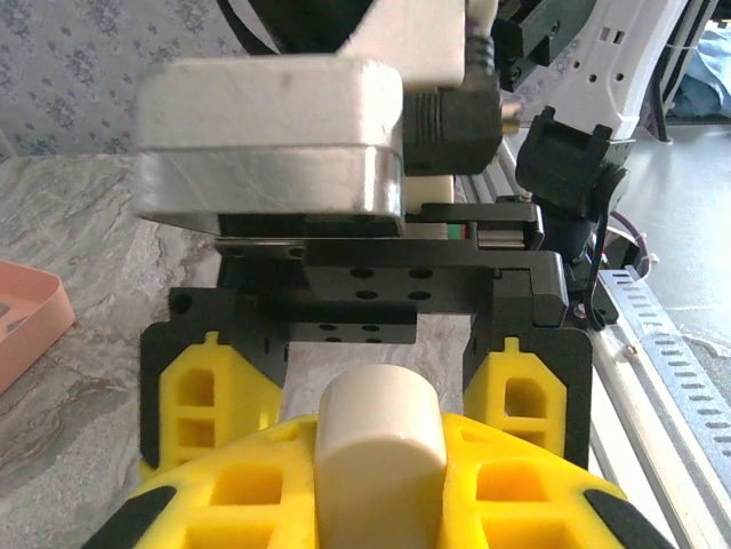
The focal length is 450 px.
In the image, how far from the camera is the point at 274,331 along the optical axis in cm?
15.9

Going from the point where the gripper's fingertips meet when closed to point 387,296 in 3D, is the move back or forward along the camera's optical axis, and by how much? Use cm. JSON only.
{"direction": "forward", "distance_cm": 4.1}

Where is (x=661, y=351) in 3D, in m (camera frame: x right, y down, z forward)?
(0.250, 0.066, 0.382)

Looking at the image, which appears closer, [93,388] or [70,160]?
[93,388]

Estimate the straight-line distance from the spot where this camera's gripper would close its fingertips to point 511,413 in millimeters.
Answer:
48

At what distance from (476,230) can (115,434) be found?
0.328 metres

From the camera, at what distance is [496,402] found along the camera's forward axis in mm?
111

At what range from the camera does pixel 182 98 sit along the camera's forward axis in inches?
2.58

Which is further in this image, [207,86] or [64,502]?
[64,502]

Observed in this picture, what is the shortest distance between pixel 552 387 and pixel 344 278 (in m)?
0.060

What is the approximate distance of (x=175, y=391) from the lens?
0.118 meters

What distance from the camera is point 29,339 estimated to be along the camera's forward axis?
14.32 inches

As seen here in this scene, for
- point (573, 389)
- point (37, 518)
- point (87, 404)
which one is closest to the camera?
point (573, 389)

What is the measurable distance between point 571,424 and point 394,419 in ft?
0.209

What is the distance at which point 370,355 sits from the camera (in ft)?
1.256

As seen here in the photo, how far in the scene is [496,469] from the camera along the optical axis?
68 millimetres

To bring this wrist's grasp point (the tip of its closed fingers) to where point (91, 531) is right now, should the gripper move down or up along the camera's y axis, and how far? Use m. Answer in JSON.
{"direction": "down", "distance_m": 0.129}

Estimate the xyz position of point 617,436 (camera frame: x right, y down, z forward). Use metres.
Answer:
(0.182, 0.119, 0.328)

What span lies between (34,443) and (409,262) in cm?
35.5

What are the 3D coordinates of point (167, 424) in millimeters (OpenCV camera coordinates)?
(-54, 40, 118)

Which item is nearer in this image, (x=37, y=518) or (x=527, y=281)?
(x=527, y=281)

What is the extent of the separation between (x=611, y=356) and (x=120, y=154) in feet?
2.191

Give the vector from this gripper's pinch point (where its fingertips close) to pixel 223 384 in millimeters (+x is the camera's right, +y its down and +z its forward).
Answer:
(-41, -6, 26)

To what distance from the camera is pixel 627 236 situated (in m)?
0.457

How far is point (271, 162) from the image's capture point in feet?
0.213

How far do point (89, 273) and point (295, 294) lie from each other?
0.408m

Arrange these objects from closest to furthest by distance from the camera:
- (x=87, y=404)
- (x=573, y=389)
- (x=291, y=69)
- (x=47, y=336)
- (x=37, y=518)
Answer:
(x=291, y=69)
(x=573, y=389)
(x=37, y=518)
(x=87, y=404)
(x=47, y=336)
